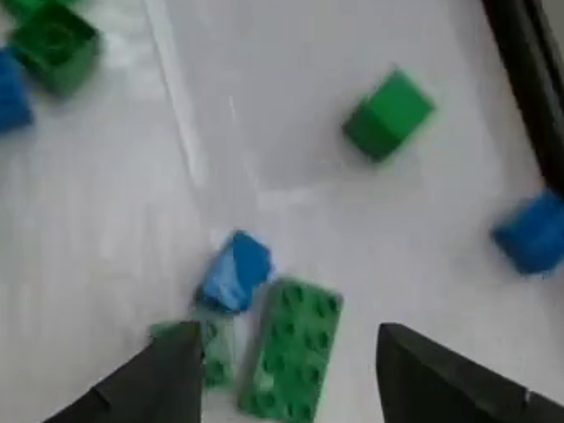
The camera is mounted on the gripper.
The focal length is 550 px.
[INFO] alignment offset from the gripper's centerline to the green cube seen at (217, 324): left 2 cm, then down 6 cm
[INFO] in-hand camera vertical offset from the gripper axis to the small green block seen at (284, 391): down 8 cm
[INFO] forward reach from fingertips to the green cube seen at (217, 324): 13 cm
